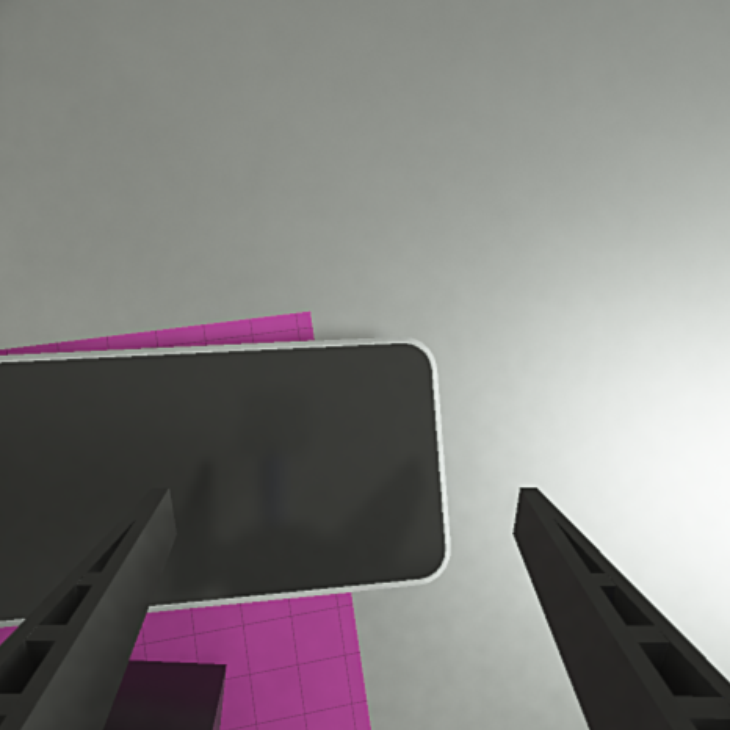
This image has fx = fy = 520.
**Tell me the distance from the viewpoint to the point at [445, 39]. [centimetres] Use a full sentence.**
The distance between the lens and the point at [445, 39] is 16.8 centimetres.

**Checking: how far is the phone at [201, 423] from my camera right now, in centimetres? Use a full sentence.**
Measured from the camera, the phone at [201, 423] is 13.5 centimetres away.

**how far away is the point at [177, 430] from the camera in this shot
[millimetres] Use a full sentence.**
The range from the camera to the point at [177, 430] is 134 millimetres.

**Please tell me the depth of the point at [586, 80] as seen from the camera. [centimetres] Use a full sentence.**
From where the picture was taken, the point at [586, 80] is about 17.5 centimetres away.

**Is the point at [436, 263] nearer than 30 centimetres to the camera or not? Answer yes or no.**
Yes

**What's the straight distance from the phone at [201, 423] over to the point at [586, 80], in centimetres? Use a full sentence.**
The direct distance between the phone at [201, 423] and the point at [586, 80] works out to 16.1 centimetres.

